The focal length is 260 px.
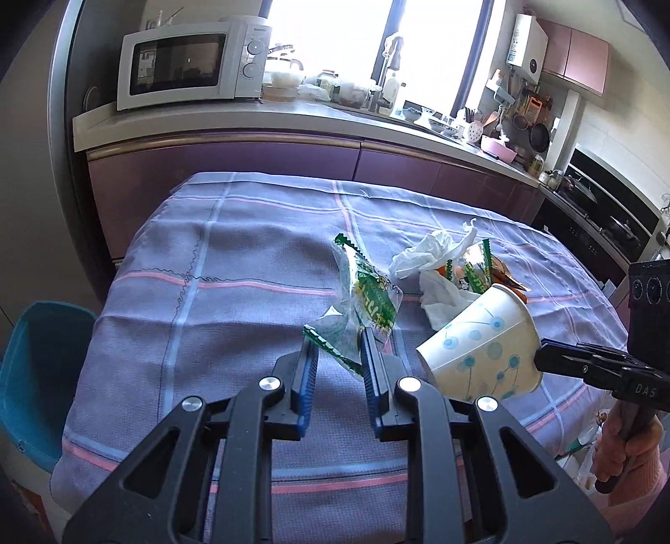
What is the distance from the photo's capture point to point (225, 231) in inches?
9.84

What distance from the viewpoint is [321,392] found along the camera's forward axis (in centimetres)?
15.6

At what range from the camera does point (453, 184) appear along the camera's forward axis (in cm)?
89.4

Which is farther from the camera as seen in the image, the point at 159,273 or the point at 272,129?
the point at 272,129

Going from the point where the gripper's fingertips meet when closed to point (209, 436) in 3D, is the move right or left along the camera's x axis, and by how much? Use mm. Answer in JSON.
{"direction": "left", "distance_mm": 39}

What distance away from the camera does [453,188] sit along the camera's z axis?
90.9 cm

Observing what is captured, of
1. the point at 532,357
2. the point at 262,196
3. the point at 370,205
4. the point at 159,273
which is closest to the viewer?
the point at 532,357

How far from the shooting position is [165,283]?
187 millimetres

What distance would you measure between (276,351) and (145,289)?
127 millimetres

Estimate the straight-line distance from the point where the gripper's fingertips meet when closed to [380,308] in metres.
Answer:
0.028

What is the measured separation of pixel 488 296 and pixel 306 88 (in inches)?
43.32

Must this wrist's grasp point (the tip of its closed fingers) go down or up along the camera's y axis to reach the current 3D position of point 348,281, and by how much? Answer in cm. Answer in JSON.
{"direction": "up", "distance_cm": 2.9}

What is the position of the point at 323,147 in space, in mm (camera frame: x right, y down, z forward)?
(-37, -316, 606)

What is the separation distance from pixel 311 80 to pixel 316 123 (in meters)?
0.658

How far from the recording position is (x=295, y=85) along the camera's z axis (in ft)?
2.322

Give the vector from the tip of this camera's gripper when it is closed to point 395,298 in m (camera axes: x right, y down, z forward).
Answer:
(0.035, -0.018, 0.022)

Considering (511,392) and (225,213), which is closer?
(511,392)

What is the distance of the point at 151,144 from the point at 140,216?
0.639 ft

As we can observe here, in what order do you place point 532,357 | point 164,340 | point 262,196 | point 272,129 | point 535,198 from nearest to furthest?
point 532,357, point 164,340, point 262,196, point 272,129, point 535,198

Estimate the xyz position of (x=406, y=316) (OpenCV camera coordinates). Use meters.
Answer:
(0.063, 0.042, 0.229)

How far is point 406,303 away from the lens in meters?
0.241

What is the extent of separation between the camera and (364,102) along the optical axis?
1013 mm

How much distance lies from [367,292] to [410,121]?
1.396 metres

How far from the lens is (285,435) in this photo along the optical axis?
2.52 inches

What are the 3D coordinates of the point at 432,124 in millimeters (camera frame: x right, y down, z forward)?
(510, -793, 1162)

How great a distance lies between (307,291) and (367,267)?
0.322ft

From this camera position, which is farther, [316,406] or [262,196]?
[262,196]
